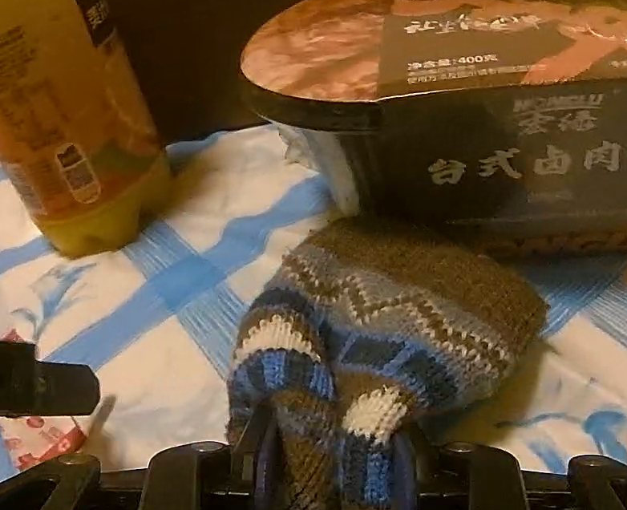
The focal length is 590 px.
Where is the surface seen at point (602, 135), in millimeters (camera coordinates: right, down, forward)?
(85, -36, 161)

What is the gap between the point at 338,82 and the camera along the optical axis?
17.4 centimetres

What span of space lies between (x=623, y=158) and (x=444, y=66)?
0.063m

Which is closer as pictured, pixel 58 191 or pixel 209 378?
pixel 209 378

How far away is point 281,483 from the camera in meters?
0.116

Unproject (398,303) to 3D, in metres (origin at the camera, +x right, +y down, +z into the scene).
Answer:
(0.021, 0.012, 0.147)

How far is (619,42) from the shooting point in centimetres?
15.7

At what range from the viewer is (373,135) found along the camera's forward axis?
17.3 centimetres

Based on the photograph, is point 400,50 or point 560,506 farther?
point 400,50

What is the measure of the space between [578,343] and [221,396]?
12.5cm

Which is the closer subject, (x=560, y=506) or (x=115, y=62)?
(x=560, y=506)

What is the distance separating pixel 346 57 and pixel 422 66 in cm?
2.9

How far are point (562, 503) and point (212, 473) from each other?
0.185ft

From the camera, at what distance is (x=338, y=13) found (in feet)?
0.722

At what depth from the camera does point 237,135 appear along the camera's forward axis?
1.155 ft

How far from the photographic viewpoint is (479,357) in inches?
5.29

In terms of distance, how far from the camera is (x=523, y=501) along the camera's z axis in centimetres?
7.6

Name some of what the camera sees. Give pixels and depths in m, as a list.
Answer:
- black instant-meal bowl (526, 107): 0.157 m
